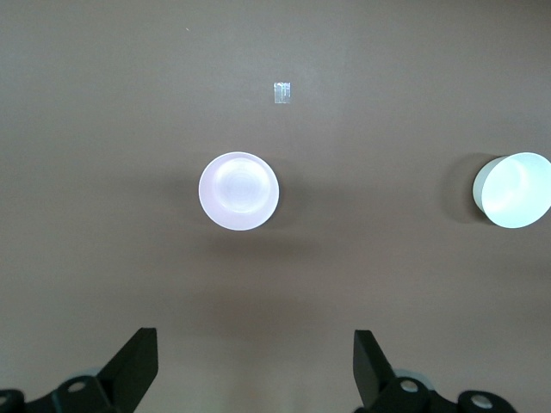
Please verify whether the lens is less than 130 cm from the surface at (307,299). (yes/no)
Yes.

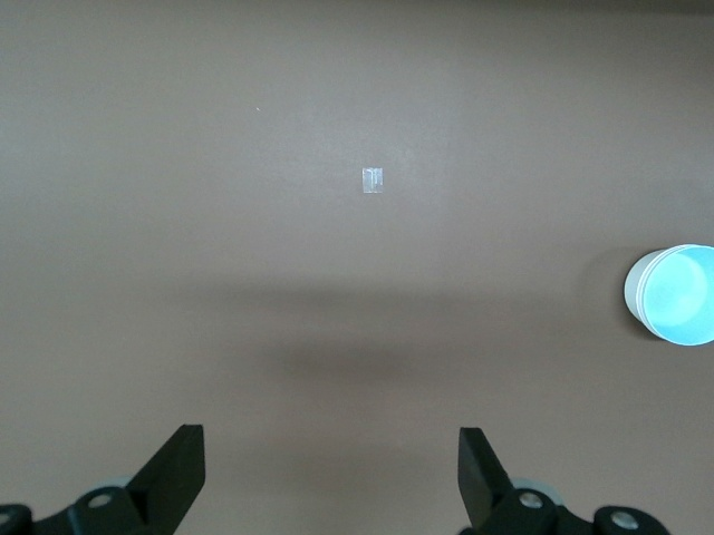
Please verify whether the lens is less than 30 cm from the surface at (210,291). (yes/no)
No.

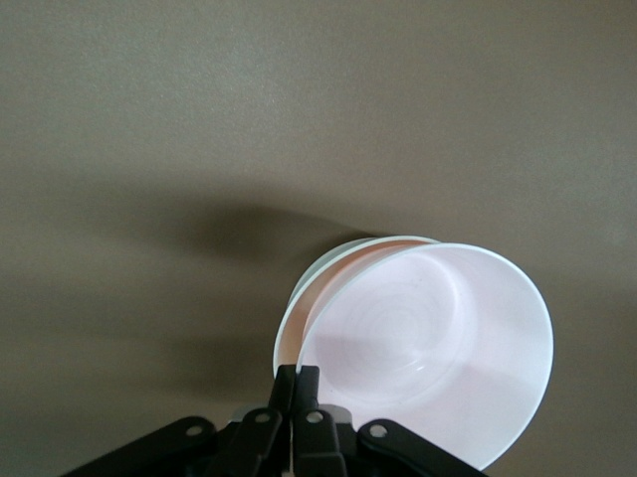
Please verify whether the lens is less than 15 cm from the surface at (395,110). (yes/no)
No.

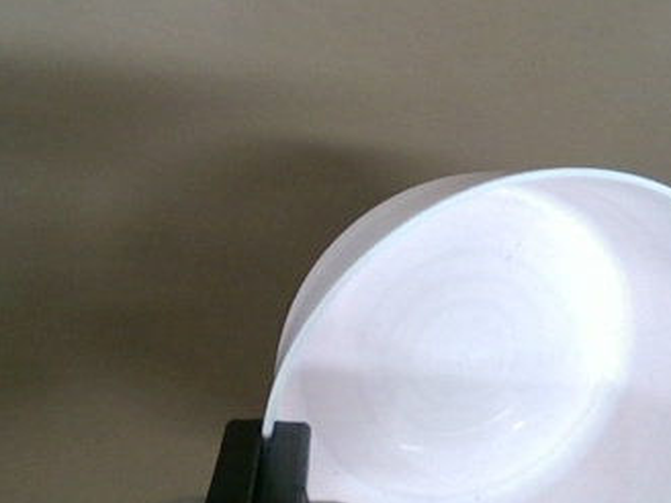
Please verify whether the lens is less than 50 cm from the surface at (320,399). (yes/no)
Yes.

